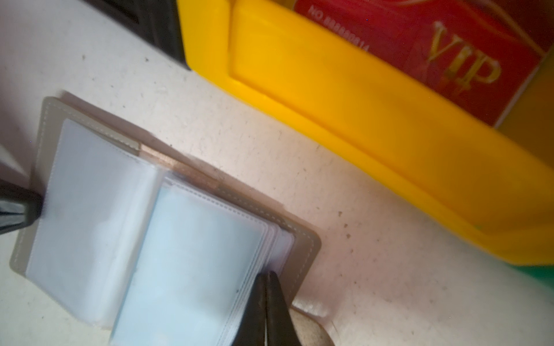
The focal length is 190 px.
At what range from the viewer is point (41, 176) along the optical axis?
0.109m

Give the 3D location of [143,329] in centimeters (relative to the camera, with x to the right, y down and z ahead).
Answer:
(-6.3, 7.5, 9.8)

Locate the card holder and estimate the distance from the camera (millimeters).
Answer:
(303, 251), 97 millimeters

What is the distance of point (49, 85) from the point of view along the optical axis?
0.105m

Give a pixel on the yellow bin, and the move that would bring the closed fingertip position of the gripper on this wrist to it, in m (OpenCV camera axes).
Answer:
(329,99), offset (0.018, -0.069, -0.041)

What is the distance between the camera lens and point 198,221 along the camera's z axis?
0.089 metres

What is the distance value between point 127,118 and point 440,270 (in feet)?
0.560

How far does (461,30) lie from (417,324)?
0.122 m

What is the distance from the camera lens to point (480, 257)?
8.9 cm

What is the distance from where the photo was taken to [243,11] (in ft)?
0.152

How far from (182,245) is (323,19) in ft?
0.356

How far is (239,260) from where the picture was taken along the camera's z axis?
0.090m

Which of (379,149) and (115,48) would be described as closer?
(379,149)

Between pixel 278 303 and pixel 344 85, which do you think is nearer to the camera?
pixel 344 85

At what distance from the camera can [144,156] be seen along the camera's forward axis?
0.100m

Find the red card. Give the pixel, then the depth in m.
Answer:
(434, 60), 0.073 m

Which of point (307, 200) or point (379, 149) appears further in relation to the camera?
point (307, 200)

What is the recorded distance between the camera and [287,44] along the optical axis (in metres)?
0.048

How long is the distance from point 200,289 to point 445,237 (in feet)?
0.387

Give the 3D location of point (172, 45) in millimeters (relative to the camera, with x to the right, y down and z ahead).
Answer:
(-29, -37, 61)
